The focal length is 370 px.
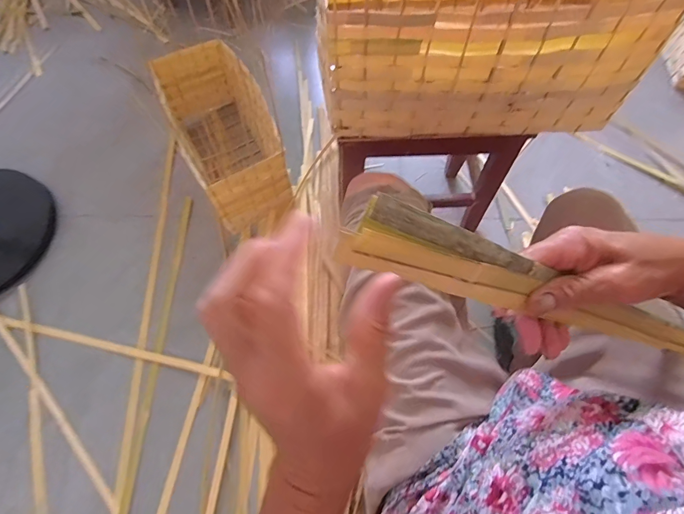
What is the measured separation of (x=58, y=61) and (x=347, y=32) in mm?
1262

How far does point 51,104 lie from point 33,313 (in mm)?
662

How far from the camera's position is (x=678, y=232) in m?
0.923

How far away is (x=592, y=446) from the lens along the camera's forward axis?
26.6cm

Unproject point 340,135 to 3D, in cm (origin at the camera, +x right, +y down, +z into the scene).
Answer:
(-0.3, -19.2, 58.3)

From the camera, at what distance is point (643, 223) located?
0.945 meters

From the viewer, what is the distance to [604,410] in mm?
303

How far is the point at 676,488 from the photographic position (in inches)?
8.99

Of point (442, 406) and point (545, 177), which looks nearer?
point (442, 406)

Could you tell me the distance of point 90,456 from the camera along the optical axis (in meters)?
0.755

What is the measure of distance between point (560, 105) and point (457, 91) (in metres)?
0.154

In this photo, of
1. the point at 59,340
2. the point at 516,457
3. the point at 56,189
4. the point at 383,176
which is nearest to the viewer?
the point at 516,457

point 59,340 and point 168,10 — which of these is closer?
point 59,340

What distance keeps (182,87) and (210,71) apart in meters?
0.089

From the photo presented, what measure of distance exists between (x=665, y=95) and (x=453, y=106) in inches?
40.69

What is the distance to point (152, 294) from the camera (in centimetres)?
87.7

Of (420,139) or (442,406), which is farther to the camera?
(420,139)

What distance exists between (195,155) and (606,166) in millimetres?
1125

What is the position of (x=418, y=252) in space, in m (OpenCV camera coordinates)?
(0.048, -0.003, 0.230)

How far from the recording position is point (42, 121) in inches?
42.37

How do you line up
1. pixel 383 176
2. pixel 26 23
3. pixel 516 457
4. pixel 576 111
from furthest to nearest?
pixel 26 23 → pixel 576 111 → pixel 383 176 → pixel 516 457

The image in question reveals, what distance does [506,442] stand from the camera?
12.20 inches

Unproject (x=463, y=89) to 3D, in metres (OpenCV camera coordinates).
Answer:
(0.162, -0.224, 0.493)
